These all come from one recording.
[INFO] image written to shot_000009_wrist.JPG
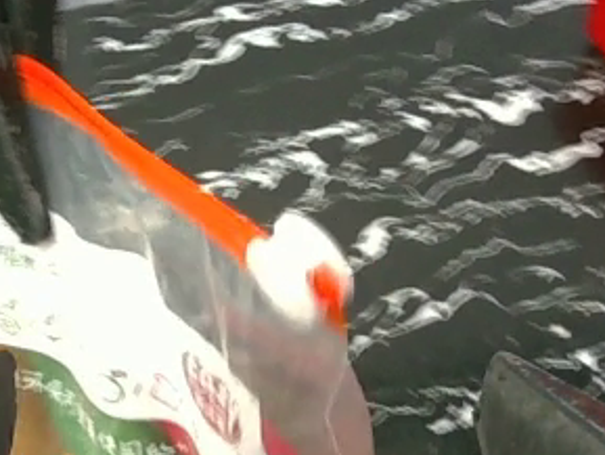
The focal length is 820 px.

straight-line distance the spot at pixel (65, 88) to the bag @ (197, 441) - 9 cm.
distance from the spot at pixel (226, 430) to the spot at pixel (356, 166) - 38 cm.
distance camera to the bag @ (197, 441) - 20 cm.
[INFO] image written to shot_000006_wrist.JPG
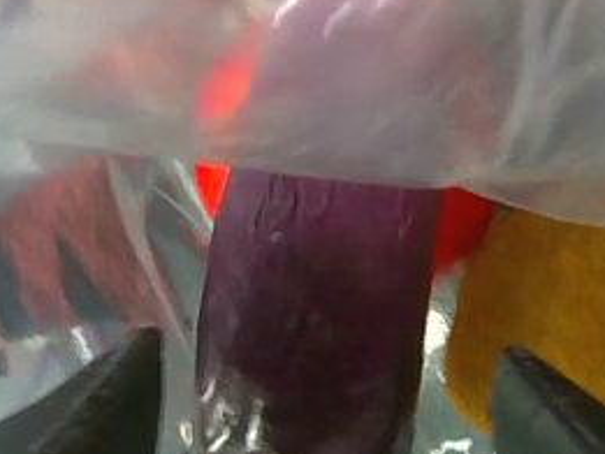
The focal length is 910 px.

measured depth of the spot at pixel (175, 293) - 35 cm.
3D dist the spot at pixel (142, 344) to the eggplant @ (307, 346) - 3 cm.
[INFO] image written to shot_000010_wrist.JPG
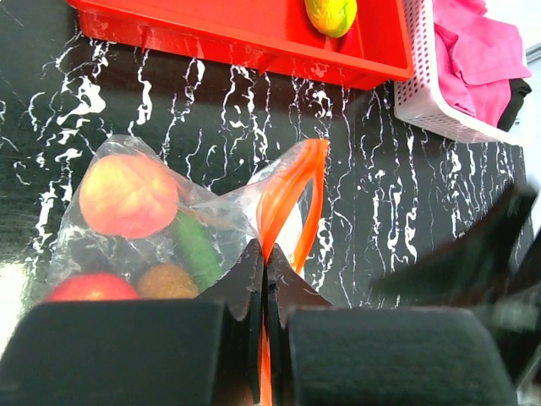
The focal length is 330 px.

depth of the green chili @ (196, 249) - 35 cm.
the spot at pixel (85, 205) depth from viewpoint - 31 cm.
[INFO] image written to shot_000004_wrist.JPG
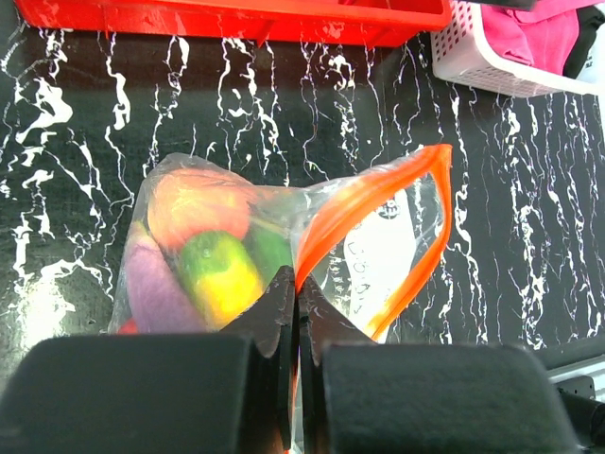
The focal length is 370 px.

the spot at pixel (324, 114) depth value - 42 cm.
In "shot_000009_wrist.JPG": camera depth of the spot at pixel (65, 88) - 20 cm.
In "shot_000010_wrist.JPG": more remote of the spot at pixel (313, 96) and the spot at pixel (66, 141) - The spot at pixel (313, 96).
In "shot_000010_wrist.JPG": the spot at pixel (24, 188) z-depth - 30 cm.
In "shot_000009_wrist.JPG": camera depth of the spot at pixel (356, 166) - 55 cm.
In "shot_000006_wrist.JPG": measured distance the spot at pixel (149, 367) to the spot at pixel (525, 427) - 5 cm.
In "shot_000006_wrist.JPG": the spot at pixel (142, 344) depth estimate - 14 cm.
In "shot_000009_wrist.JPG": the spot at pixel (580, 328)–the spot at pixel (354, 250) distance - 14 cm.
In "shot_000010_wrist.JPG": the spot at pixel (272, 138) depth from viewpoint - 43 cm.
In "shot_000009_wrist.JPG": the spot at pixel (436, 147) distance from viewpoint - 55 cm.
